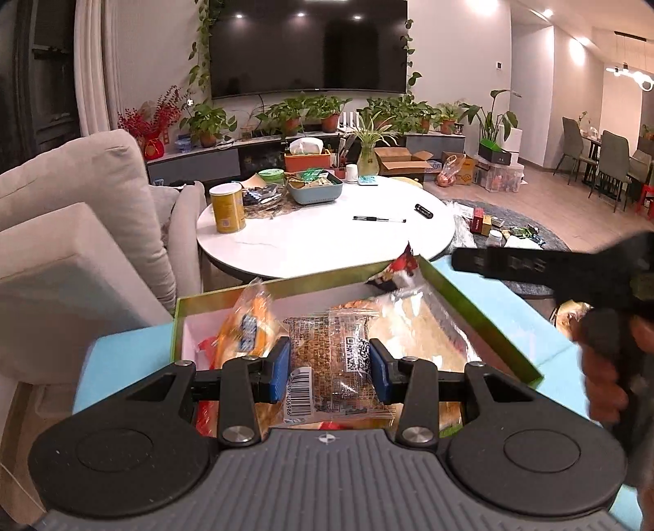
(1) is the orange-yellow pack at (249, 326) closer than 0.29 m to the camera
Return a boolean.
Solution: true
(2) Find the distance between the blue tray at (314, 189) and the camera. I need it in meters. No need to be exact. Just the number.
Solution: 0.87
(3) The green-rimmed box at (482, 323) vs the white round table at (327, 237): is the first one farther from the camera? Return a boolean.
Solution: false
(4) From where this photo was taken, how far away is the QR code at (356, 355)? I need it in meters. No need to be exact. Just the number.
Solution: 0.14
(5) how far away is the grey sofa at (81, 213) from the QR code at (356, 355)
I need it in meters. No need to be exact. Just the number.
Solution: 0.32
(6) Looking at this photo, what's the depth of the yellow can at (226, 207)? I need it in meters. No need to be exact. Just the number.
Solution: 0.72
(7) Find the real distance, not the image one, between the orange-yellow pack at (249, 326) and the yellow can at (226, 207). I need it in meters. No need to be exact. Just the number.
Solution: 0.59
